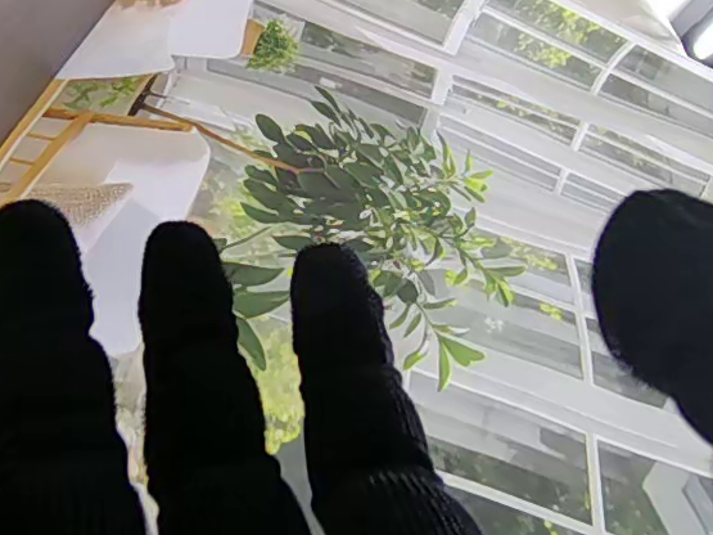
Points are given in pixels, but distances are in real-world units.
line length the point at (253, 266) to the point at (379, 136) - 258 millimeters.
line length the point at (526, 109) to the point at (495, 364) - 430 millimeters.
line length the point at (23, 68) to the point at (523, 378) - 532 millimeters.
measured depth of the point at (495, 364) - 687 millimeters.
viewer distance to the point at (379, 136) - 823 millimeters.
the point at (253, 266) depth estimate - 650 millimeters.
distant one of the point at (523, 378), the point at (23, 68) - The point at (523, 378).
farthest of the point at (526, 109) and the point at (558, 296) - The point at (526, 109).
